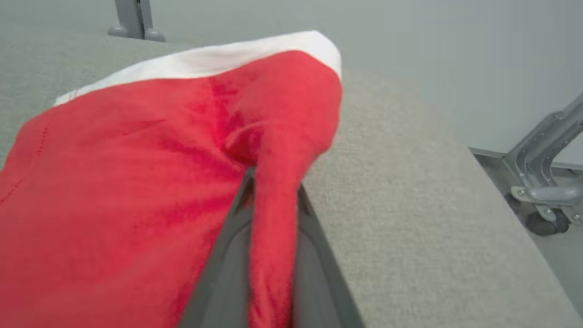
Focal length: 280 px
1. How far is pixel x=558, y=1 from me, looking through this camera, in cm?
It's about 51.2 cm away.
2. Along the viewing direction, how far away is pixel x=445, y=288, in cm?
15.7 cm or so.
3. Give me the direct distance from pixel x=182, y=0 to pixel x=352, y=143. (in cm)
Close to 45.5 cm.
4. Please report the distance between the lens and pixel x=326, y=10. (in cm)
I'd estimate 51.1 cm.
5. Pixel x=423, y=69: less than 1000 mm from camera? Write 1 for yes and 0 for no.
1
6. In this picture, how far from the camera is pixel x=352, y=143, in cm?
22.1 cm from the camera.
